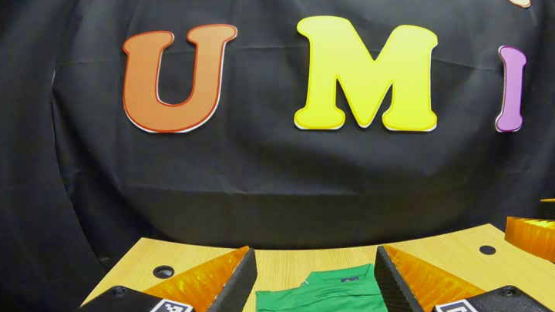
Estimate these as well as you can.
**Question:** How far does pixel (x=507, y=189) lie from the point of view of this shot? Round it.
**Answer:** 51 centimeters

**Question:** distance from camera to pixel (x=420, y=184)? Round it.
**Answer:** 54 centimeters

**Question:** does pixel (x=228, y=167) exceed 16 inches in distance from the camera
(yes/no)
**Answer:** Yes

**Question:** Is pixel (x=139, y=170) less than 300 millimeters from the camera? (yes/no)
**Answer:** No

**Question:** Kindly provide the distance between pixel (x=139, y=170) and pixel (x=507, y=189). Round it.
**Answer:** 106 centimeters

